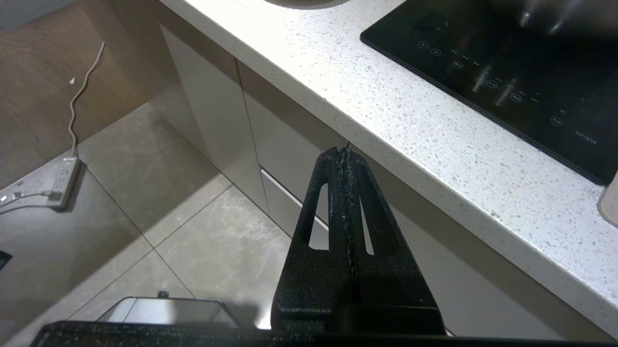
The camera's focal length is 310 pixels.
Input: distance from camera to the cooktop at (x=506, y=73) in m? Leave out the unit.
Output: 0.366
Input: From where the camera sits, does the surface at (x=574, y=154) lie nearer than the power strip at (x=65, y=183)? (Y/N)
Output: Y.
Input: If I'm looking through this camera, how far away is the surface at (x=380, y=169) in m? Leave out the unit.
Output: 0.381
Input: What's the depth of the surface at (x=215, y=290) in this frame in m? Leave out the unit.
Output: 1.026
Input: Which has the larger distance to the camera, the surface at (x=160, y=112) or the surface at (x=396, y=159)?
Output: surface at (x=160, y=112)
